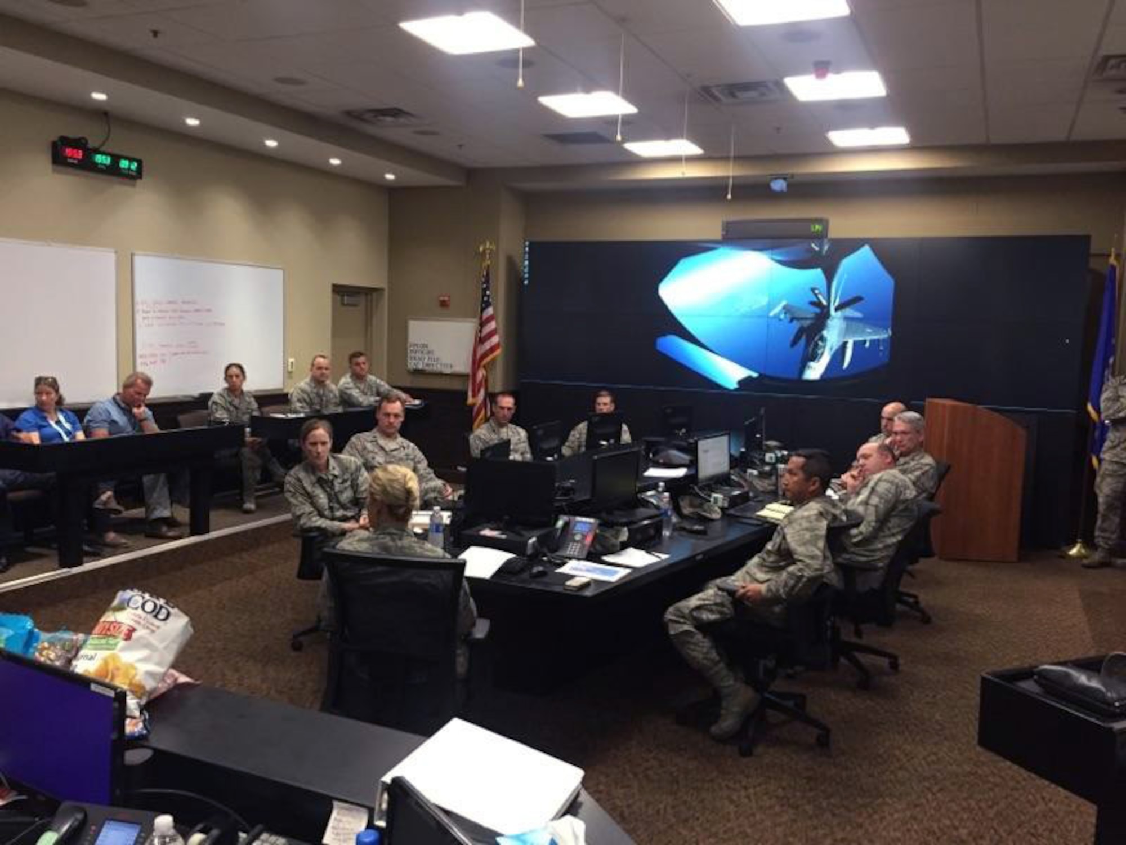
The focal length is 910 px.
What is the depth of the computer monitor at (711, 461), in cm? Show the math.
Opposite edges: (713, 434), (713, 480)
Physical size ≈ 28.0 cm
Apparent size = 480 − 434 = 46 px
Distance = focal length × physical size / apparent size = 910 × 28.0 / 46 = 553.9 cm
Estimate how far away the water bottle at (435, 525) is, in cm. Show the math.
Opposite edges: (439, 506), (435, 546)
Physical size ≈ 18.0 cm
Apparent size = √((439 − 435)² + (546 − 506)²) = 40 px
Distance = focal length × physical size / apparent size = 910 × 18.0 / 40 = 409.5 cm
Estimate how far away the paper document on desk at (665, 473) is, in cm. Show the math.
Opposite edges: (644, 472), (687, 473)
Physical size ≈ 27.4 cm
Apparent size = √((687 − 644)² + (473 − 472)²) = 43 px
Distance = focal length × physical size / apparent size = 910 × 27.4 / 43 = 579.9 cm
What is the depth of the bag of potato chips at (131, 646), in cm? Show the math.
Opposite edges: (157, 596), (114, 686)
Physical size ≈ 21.8 cm
Apparent size = √((157 − 114)² + (686 − 596)²) = 100 px
Distance = focal length × physical size / apparent size = 910 × 21.8 / 100 = 198.4 cm
